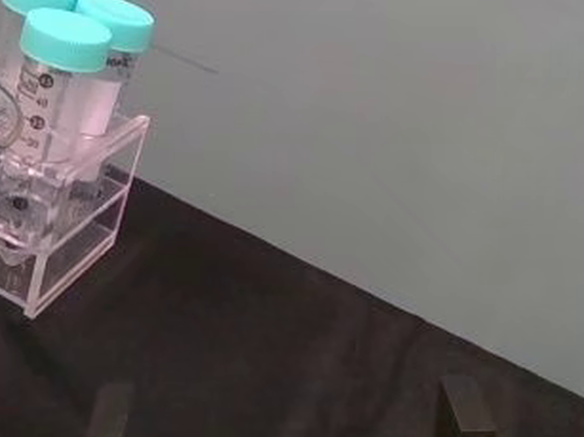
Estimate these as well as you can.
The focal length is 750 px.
(1) Estimate the distance between the camera and point [550, 38]. Use a full sentence.
Solution: Seen from the camera, point [550, 38] lies at a depth of 0.612 metres.
(2) Find how much deeper point [480, 213] is than point [240, 322] in this image. Use a full sentence.
Solution: The depth of point [480, 213] minus the depth of point [240, 322] comes out to 0.318 metres.
(3) Along the viewing direction, how far away is point [219, 399]? Use a full sentence.
Solution: From the lens, point [219, 399] is about 0.335 metres away.
(4) Guess how far point [282, 316] is from the lens. Use a full sentence.
Solution: From where the picture was taken, point [282, 316] is about 0.388 metres away.
(5) nearer the camera? point [480, 175] or point [476, 361]
Use a full sentence.
Solution: Of point [480, 175] and point [476, 361], nearest the camera position is point [476, 361].
(6) Point [480, 175] to point [550, 38], how far? Use a full sentence.
Solution: In the real scene, point [480, 175] and point [550, 38] are separated by 0.133 metres, point to point.
